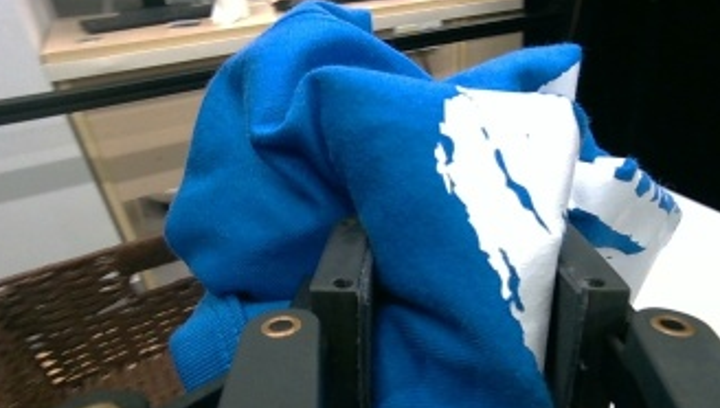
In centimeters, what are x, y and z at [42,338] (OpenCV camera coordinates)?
(-25.6, 11.0, 40.2)

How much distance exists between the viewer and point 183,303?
0.444 m

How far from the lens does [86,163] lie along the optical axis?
1.302 m

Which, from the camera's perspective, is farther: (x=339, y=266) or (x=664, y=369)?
(x=339, y=266)

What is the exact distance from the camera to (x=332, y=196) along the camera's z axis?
0.099 metres

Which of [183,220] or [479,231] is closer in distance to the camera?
[479,231]

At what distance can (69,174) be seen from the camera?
129.4 cm

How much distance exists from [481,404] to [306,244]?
0.047m

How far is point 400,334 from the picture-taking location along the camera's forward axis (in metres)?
0.086

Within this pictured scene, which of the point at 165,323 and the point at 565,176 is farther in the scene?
the point at 165,323

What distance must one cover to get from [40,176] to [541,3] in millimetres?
1487

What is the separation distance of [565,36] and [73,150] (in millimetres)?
1428

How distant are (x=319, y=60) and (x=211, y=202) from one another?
0.129ft

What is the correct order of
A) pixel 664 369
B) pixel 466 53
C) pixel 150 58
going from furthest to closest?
1. pixel 466 53
2. pixel 150 58
3. pixel 664 369

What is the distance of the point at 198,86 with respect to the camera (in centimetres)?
106.6

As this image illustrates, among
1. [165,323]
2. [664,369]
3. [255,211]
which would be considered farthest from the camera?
[165,323]

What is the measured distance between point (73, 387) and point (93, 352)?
0.116 feet

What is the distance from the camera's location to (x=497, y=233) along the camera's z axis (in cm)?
8.1

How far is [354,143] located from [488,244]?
3.0 centimetres

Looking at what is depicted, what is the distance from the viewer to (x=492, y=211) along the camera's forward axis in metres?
0.082

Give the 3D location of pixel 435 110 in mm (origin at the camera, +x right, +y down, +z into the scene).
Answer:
(14, -17, 85)

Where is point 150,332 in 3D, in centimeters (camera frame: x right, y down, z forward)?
(-18.7, 11.6, 44.0)

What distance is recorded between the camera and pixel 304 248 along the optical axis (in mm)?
103
